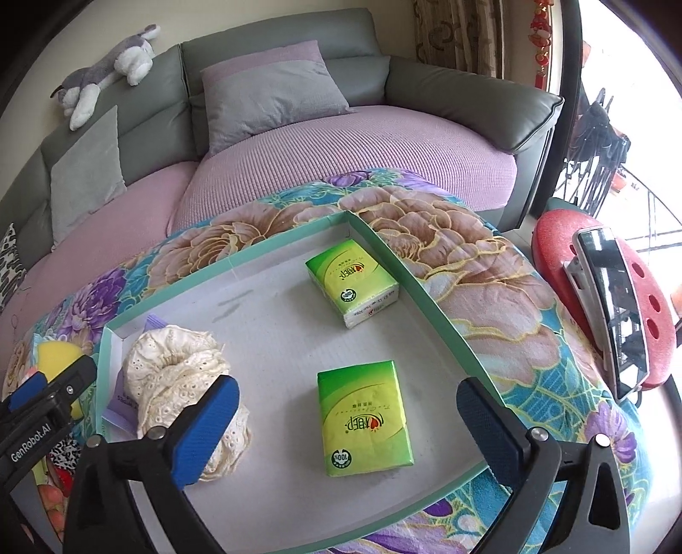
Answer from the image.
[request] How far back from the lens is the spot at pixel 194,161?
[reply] 70.0 centimetres
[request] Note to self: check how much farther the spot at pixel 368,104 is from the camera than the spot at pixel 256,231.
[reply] 46.4 centimetres
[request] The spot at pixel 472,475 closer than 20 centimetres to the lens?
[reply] Yes
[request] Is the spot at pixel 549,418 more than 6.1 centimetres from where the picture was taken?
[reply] Yes
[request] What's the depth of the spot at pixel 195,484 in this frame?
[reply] 12.9 centimetres
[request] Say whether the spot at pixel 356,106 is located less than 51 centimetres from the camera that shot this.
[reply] No
